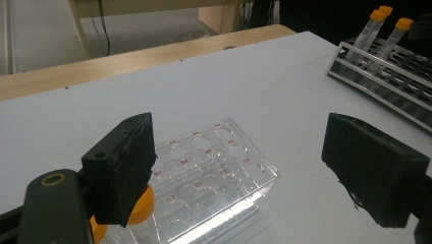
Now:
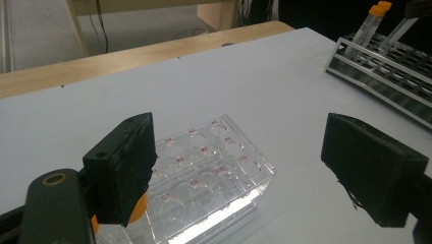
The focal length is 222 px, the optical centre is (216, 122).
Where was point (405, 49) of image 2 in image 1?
[405, 53]
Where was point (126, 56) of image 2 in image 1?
[129, 58]
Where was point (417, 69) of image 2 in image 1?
[418, 73]
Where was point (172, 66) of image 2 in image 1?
[175, 69]
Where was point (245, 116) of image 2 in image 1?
[247, 119]
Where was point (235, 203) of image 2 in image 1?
[238, 205]
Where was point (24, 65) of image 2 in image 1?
[27, 66]
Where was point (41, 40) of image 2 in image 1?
[43, 41]
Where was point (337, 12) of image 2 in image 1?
[338, 16]
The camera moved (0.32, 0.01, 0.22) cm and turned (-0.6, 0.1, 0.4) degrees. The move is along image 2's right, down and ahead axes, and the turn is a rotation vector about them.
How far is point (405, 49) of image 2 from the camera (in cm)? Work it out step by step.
Match in image 1: (405, 53)
Lens distortion: small
Without the rotation = (405, 53) rotated by (0.6, -0.1, -0.4) degrees = (404, 49)
Shift in x = 404 - 405 = -1 px, too small to triangulate
Depth ~ 38.8 cm
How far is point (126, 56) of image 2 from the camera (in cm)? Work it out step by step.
Match in image 1: (129, 58)
Lens distortion: small
Without the rotation = (129, 58) rotated by (0.6, -0.1, -0.4) degrees = (128, 56)
Shift in x = 128 - 126 = 2 px, too small to triangulate
Depth ~ 44.9 cm
